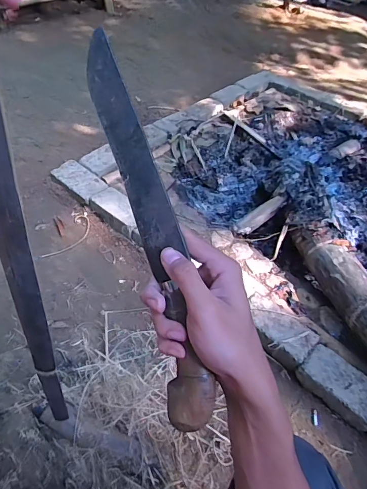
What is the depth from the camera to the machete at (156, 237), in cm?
32.0
